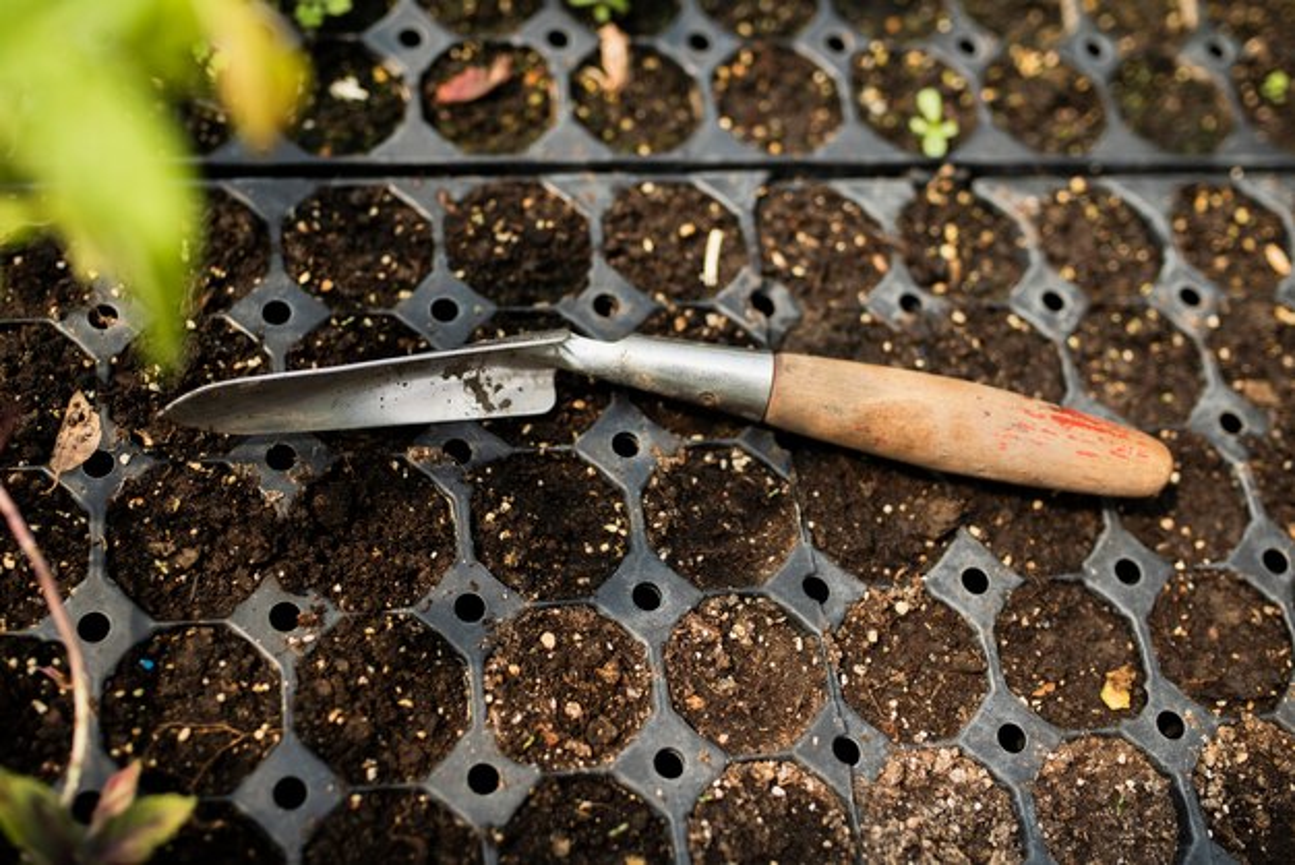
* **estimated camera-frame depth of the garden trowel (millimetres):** 548
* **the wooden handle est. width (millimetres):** 26
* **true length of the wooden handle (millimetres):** 117
